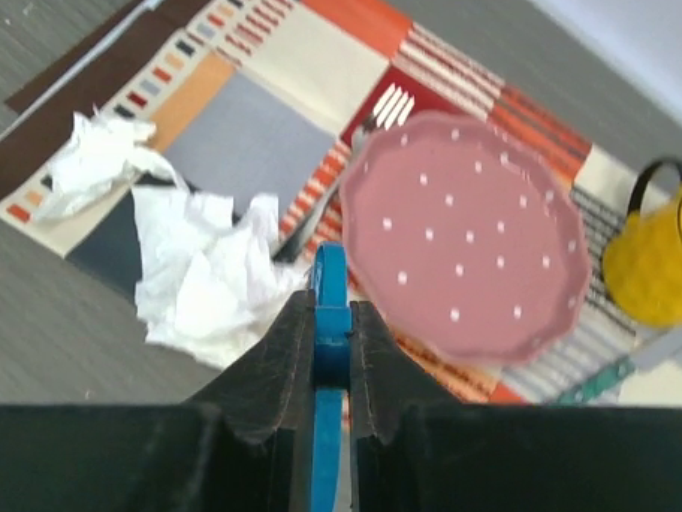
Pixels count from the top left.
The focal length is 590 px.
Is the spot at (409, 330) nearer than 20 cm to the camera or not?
No

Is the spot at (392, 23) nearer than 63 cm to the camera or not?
Yes

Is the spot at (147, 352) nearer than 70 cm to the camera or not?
Yes

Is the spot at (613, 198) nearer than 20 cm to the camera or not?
No

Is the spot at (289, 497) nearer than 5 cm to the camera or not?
No

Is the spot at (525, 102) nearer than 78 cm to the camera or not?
Yes

